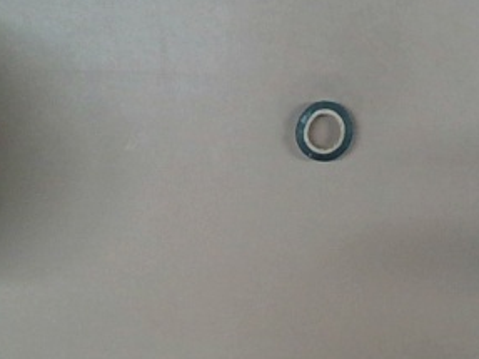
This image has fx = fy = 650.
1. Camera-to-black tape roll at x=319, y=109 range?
23.1in
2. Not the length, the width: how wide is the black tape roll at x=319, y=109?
2.0in
